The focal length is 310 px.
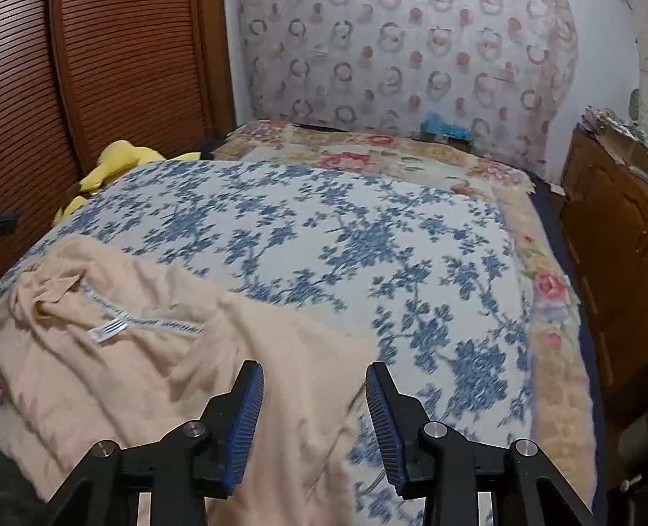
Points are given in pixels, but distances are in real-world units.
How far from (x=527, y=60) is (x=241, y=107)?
2.016 metres

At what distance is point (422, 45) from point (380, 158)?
1055mm

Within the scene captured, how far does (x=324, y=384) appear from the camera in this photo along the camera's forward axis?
17.4 cm

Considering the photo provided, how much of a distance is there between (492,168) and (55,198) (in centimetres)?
165.5

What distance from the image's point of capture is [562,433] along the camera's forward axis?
37.7cm

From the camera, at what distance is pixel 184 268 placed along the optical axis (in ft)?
0.854

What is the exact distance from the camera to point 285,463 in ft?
0.433

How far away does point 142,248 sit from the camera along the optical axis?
0.290 m

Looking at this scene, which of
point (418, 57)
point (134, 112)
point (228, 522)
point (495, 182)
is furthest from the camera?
point (418, 57)

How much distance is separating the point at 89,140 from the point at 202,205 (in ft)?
2.794

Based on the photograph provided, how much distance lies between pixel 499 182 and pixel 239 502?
1.292m

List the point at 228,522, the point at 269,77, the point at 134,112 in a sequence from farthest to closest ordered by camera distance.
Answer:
the point at 269,77, the point at 134,112, the point at 228,522

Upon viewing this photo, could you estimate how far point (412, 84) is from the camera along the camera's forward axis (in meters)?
1.702

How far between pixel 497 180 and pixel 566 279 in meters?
0.576

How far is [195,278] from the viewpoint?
248mm

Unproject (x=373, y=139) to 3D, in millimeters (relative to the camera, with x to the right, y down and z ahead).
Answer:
(223, -564, 1344)

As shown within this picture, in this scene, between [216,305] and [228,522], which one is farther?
[216,305]

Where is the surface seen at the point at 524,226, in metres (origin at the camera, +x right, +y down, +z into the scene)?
(0.623, -0.124, 0.832)

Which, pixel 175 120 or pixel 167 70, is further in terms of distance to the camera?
pixel 175 120

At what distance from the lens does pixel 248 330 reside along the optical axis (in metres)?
0.196

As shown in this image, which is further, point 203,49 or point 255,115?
point 255,115

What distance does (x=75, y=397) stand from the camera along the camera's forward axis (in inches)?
6.52

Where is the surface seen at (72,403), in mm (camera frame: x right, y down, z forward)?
(-189, 101, 161)
